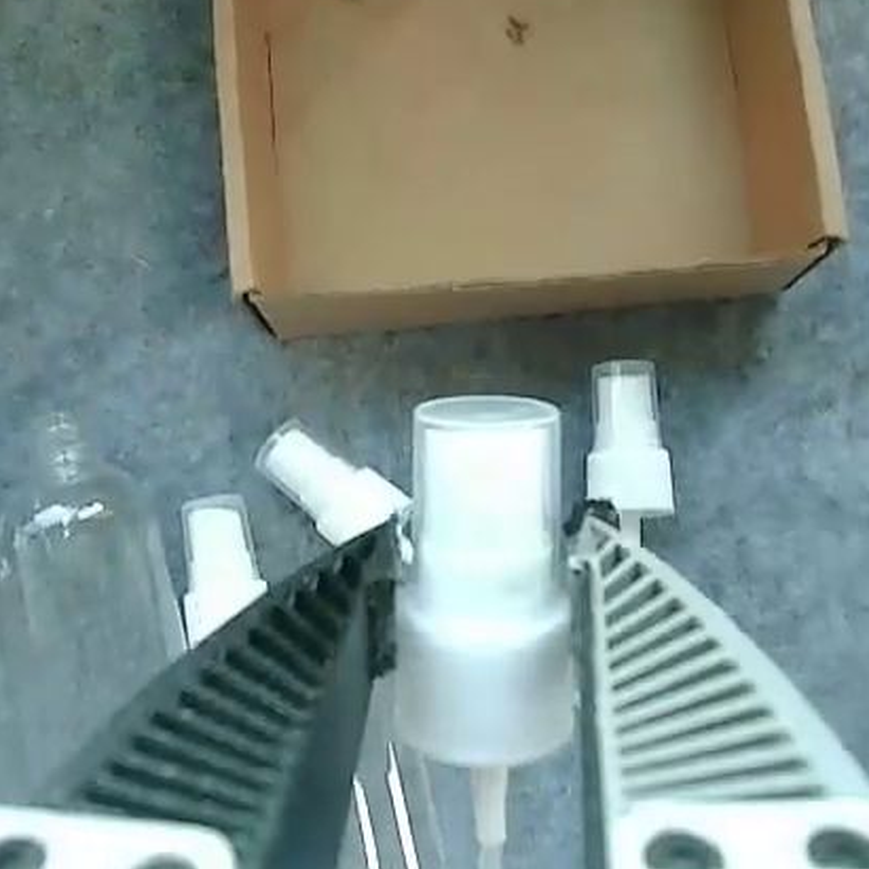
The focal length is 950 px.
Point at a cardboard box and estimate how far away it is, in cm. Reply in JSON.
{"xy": [521, 294], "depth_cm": 24.9}
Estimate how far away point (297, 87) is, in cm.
29.2
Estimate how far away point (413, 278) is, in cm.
27.9
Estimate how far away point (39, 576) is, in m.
0.268
